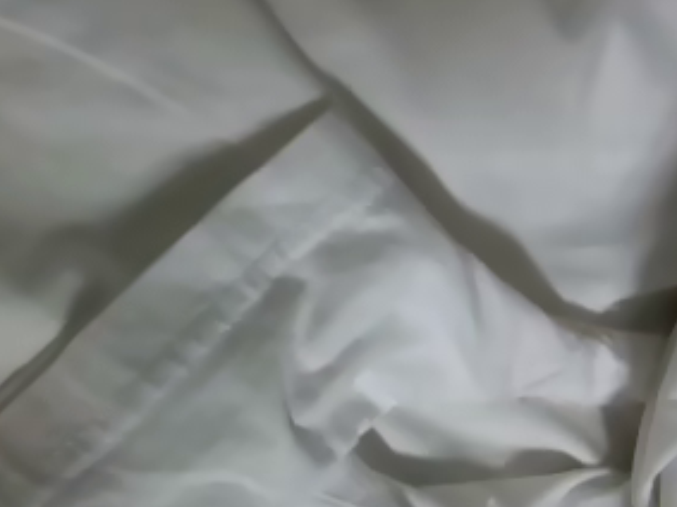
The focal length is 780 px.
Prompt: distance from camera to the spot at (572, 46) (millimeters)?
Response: Depth: 182 millimeters.

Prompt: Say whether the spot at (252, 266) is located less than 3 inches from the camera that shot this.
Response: No

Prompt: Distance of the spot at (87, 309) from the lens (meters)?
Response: About 0.140 meters.

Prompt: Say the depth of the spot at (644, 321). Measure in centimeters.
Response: Depth: 22.1 centimeters.

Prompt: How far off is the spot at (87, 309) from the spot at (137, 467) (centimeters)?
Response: I get 3.1 centimeters.

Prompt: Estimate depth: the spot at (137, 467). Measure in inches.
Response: It's 5.6 inches away.

